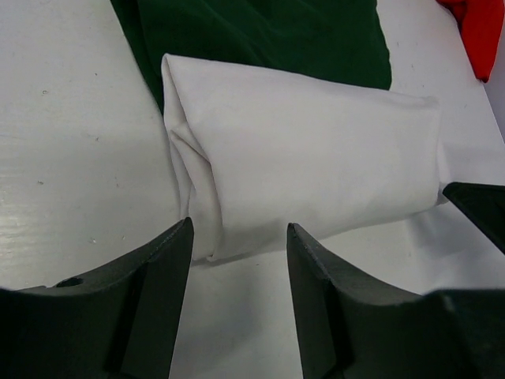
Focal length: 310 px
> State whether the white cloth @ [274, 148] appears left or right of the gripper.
Right
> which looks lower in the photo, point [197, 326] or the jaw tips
Point [197, 326]
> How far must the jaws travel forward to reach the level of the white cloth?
~0.046 m
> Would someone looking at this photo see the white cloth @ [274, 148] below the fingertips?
No
